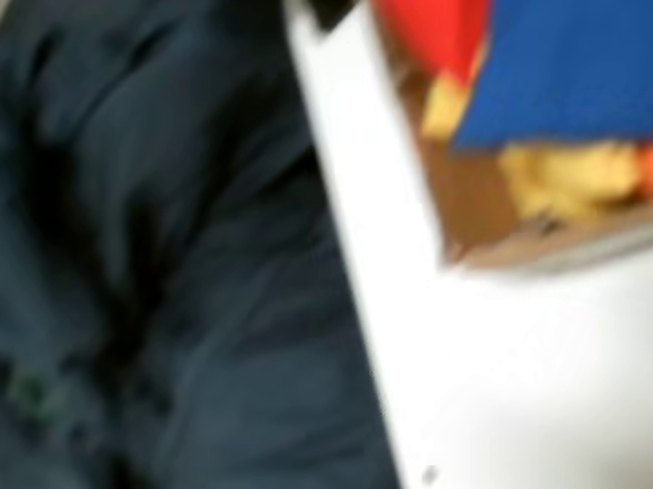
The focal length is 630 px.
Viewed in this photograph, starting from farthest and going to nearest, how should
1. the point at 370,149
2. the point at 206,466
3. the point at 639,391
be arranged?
the point at 206,466 > the point at 370,149 > the point at 639,391

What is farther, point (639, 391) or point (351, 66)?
point (351, 66)

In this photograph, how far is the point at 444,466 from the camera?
12.72 inches

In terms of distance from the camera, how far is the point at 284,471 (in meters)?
0.425

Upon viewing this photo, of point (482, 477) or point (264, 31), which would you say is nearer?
point (482, 477)

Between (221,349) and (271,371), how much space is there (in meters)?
0.051

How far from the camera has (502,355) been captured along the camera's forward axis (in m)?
0.295

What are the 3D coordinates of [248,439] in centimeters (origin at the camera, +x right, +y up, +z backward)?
(-5.6, -13.9, -44.0)

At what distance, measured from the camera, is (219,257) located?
0.459m

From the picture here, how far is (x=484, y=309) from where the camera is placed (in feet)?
0.984

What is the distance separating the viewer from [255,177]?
448 mm

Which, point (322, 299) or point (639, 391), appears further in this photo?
point (322, 299)

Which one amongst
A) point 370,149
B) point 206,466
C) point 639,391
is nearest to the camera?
point 639,391

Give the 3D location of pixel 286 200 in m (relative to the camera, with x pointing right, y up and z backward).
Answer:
(-0.028, 0.030, -0.442)

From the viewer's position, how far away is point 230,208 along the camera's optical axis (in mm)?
455

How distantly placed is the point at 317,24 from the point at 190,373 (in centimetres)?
27.2

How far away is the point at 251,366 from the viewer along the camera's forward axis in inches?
17.15

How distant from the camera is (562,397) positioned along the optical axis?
0.903 feet

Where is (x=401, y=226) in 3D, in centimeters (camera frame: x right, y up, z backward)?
(3.9, 0.9, -33.4)

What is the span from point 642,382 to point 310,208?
24.5 centimetres

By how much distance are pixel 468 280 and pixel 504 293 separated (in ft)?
0.065

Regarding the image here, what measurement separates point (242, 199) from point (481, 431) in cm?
23.5

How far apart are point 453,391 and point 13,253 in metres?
0.348
